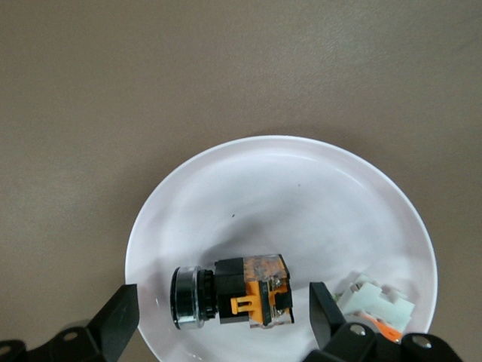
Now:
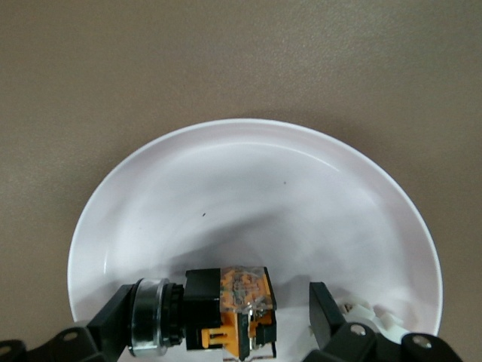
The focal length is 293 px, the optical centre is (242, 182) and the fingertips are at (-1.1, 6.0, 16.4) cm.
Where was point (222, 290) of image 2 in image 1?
[245, 269]
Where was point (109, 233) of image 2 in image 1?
[155, 235]
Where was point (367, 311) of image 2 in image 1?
[375, 288]
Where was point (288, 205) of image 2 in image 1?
[302, 203]
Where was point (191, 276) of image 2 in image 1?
[219, 264]
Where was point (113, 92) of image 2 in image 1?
[154, 120]
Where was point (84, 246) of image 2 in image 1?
[136, 247]
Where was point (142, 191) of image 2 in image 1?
[181, 200]
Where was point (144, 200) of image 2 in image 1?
[183, 207]
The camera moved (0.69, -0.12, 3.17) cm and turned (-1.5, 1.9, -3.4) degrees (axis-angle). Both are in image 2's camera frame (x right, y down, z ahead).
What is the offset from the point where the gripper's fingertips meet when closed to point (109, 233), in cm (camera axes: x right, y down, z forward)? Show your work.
In image 1: (155, 235)
Lens distortion: small
Corrected for the turn = (155, 235) rotated by (1.5, -1.9, 3.4) degrees = (142, 222)
Shift in x = 142 - 109 = 33 px
Pixels from centre = 142 - 242 = -100 px
Depth = (focal length · move right - pixels from centre · move ahead) / shift = (293 · 0.69 - (-100) · 3.17) / 33 = (202.17 - (-317)) / 33 = 519.17 / 33 = 15.7 cm
Right of the camera = (x - centre x) · depth / focal length = (109 - 242) · 15.7 / 293 = -7.1 cm
Down from the camera = (y - centre y) · depth / focal length = (233 - 182) · 15.7 / 293 = 2.7 cm
Offset = (right, down, depth) - fingertips = (-7.1, 2.7, 15.7) - (-1.1, 6.0, 16.4) = (-6.0, -3.3, -0.7) cm
Would the fingertips close on that exact spot? no
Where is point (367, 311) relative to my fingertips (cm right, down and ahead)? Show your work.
In image 1: (375, 288)
Lens distortion: small
Corrected for the turn = (375, 288) rotated by (1.5, -1.9, 3.4) degrees = (356, 285)
Shift in y = 285 - 311 = -26 px
Pixels from centre = 285 - 182 = 103 px
Depth = (focal length · move down - pixels from centre · move ahead) / shift = (293 · (-0.12) - 103 · 3.17) / (-26) = (-35.16 - 326.51) / (-26) = -361.67 / (-26) = 13.9 cm
Right of the camera = (x - centre x) · depth / focal length = (367 - 242) · 13.9 / 293 = 5.9 cm
Down from the camera = (y - centre y) · depth / focal length = (311 - 182) · 13.9 / 293 = 6.1 cm
Offset = (right, down, depth) - fingertips = (5.9, 6.1, 13.9) - (-1.1, 6.0, 16.4) = (7.0, 0.1, -2.5) cm
Would the fingertips close on that exact spot? no
